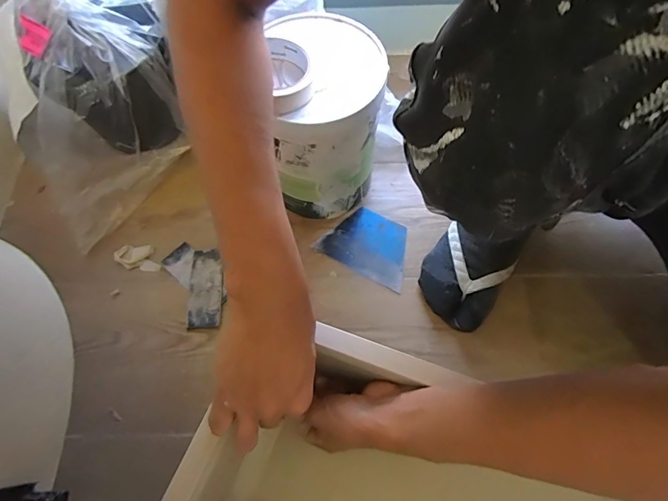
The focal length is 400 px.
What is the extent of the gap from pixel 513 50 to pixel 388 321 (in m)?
0.436

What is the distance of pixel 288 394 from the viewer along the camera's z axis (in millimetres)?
312

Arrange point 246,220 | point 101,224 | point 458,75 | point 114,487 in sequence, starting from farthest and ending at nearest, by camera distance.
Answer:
point 101,224 > point 114,487 > point 246,220 > point 458,75

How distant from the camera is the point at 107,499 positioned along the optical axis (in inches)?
17.42

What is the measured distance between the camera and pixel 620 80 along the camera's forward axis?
5.65 inches

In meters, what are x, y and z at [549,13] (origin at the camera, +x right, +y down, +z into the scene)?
(0.082, -0.090, 0.153)

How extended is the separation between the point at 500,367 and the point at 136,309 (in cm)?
50.4

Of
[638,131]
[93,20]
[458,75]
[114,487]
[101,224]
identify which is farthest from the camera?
[101,224]

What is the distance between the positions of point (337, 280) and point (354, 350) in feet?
0.627

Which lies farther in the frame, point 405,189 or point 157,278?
point 405,189

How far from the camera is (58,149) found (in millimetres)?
561

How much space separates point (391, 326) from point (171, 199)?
399mm

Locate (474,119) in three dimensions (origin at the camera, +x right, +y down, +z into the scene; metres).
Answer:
(0.061, -0.057, 0.174)

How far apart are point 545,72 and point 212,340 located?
0.504 meters

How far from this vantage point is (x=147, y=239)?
0.608 meters

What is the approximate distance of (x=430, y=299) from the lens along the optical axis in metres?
0.550

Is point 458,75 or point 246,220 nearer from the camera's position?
point 458,75

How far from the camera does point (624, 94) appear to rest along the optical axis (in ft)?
0.475

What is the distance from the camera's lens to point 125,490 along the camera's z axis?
0.451m

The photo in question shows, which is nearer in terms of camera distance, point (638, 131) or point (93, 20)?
point (638, 131)

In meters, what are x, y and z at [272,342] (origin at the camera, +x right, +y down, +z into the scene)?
(-0.046, 0.068, 0.297)

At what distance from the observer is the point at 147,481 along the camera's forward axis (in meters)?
0.461

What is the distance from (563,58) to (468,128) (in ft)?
0.138
